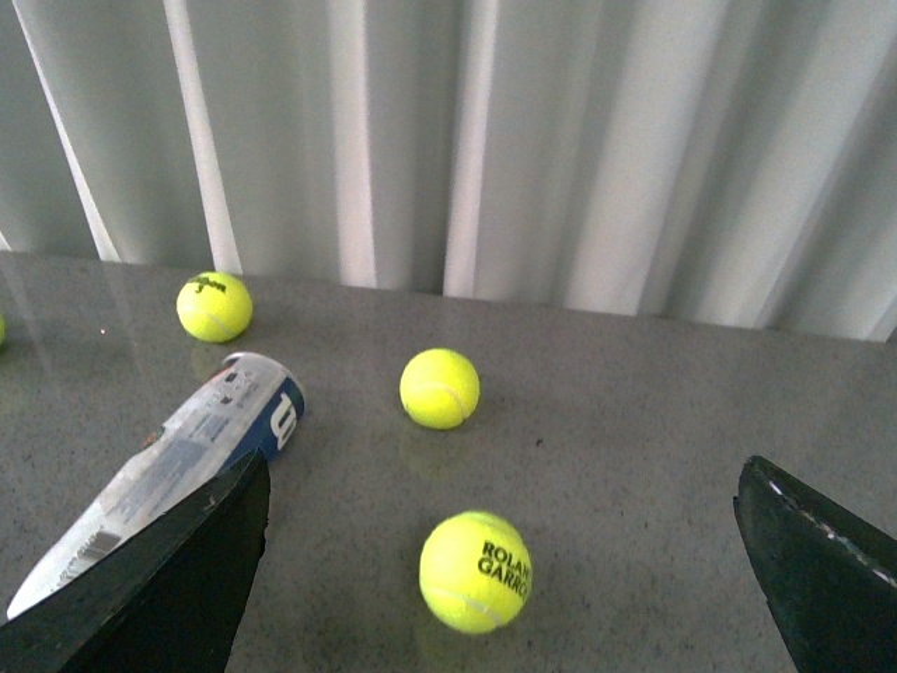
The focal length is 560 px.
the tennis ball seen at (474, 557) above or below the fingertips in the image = below
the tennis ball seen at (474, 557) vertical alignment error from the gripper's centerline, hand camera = down: 186 mm
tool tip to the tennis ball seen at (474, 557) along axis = 131 mm
